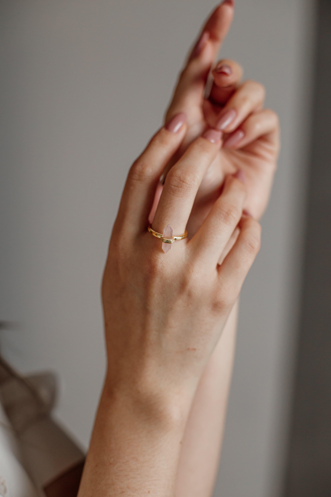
Q1. Say the depth of the gold ring at (166, 239).
A1. 22.0 centimetres

Q2. Say the depth of the spot at pixel (169, 398).
A2. 23.6 centimetres

Q3. Say the depth of the spot at pixel (192, 344).
A3. 23.5 centimetres

Q4. Say the depth of the spot at pixel (237, 261).
A4. 23.5 centimetres

Q5. Say the depth of the spot at pixel (112, 309).
A5. 25.2 centimetres

Q6. Between the spot at pixel (112, 309) and the gold ring at (166, 239), how far is it?
A6. 6.3 centimetres

